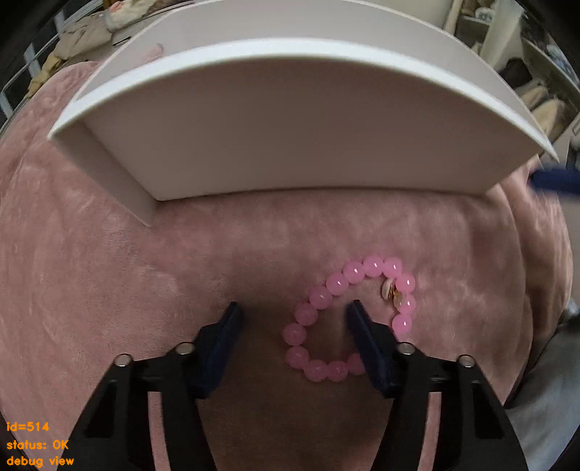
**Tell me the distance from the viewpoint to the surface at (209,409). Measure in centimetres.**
8.7

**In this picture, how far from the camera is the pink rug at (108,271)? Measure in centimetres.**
10.3

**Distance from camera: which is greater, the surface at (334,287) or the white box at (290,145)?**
surface at (334,287)

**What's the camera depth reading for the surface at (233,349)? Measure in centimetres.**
10.2

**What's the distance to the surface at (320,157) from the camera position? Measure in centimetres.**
10.5

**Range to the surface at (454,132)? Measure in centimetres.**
7.7

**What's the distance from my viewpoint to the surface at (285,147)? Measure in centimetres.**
9.6

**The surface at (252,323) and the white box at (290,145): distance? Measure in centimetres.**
8.9

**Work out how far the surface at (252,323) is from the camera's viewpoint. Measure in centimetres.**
10.8

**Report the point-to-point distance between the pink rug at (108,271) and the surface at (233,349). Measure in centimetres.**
9.1

